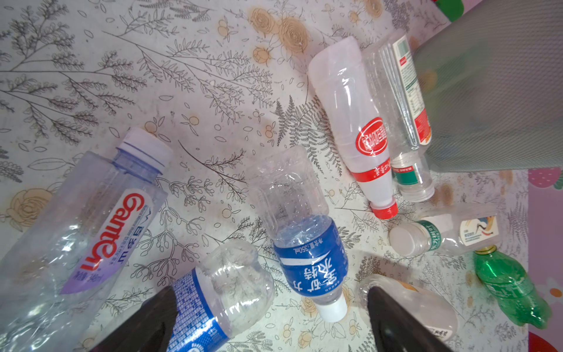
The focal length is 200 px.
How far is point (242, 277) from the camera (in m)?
0.152
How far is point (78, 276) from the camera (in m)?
0.112
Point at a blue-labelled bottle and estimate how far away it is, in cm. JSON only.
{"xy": [286, 193], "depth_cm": 22.7}
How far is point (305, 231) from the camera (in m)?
0.167
